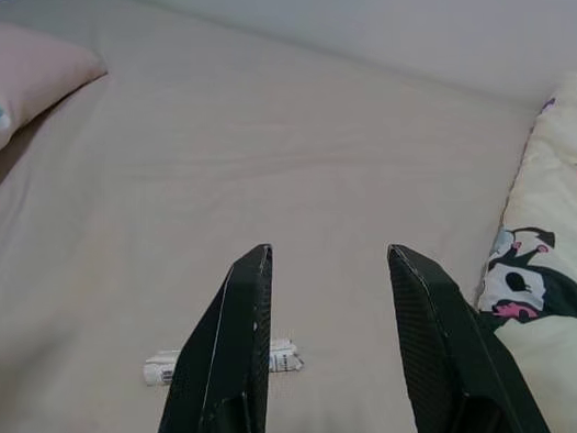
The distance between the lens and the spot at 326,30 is 0.85 m.
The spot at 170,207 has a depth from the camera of 0.57 m.
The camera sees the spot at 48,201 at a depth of 0.58 m.
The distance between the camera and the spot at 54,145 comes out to 0.66 m.
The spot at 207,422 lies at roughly 0.06 m from the camera.
